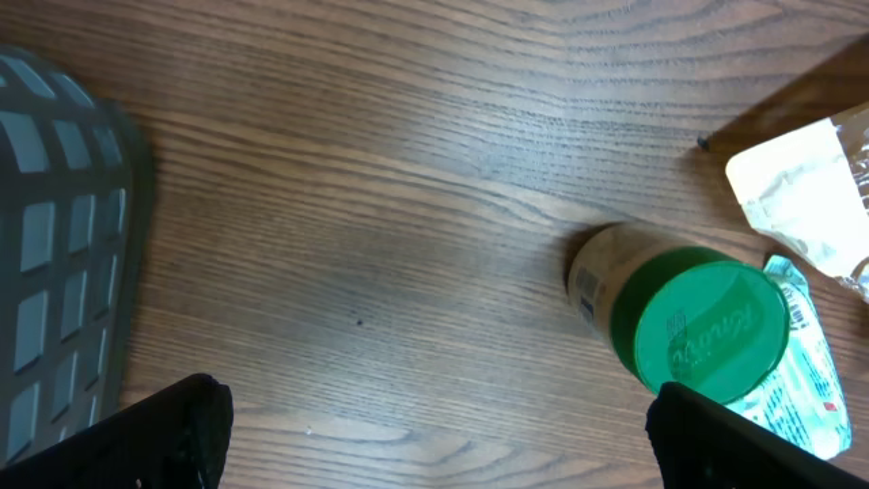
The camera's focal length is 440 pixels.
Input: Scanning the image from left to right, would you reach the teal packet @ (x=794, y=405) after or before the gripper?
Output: After
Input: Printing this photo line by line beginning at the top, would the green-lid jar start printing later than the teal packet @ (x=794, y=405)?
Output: No
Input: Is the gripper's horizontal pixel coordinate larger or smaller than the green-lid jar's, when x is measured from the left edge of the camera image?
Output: Smaller
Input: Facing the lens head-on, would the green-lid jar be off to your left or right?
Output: Left
